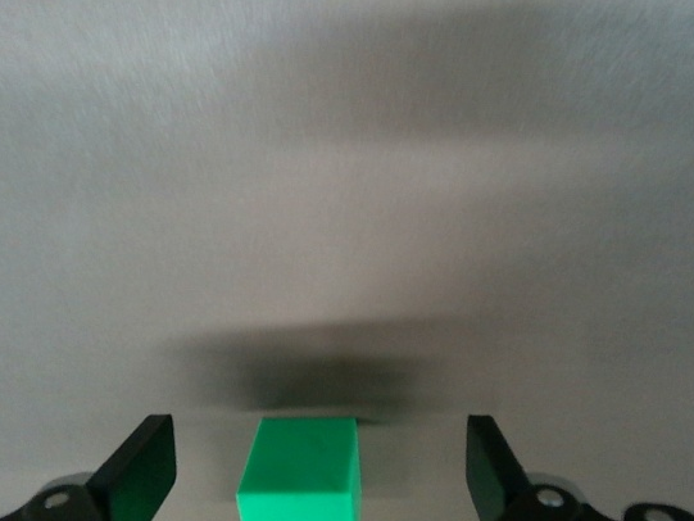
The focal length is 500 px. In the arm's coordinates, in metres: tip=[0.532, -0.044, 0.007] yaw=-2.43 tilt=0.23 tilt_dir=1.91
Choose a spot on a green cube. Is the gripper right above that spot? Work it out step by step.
Green cube: pixel (299, 492)
Going straight down, the gripper lands at: (321, 447)
Gap right in the image ≈ -0.002 m
Gap up in the image ≈ 0.005 m (as if seen from straight overhead; perspective puts the point's pixel below the landing spot)
Image right, in the arm's axes = (cos(yaw), sin(yaw)) = (cos(-2.43), sin(-2.43)) = (-0.757, -0.653)
Image up, in the arm's axes = (-sin(yaw), cos(yaw)) = (0.653, -0.757)
Move = gap right × image right + gap up × image up = -0.002 × (-0.757, -0.653) + 0.005 × (0.653, -0.757) = (0.005, -0.002) m
Goal = tip + move = (0.532, -0.044) + (0.005, -0.002) = (0.537, -0.046) m
Distance to move = √(0.005² + (-0.002)²) = 0.005 m
Lined up (within 0.02 m)? 0.005 < 0.02, so yes
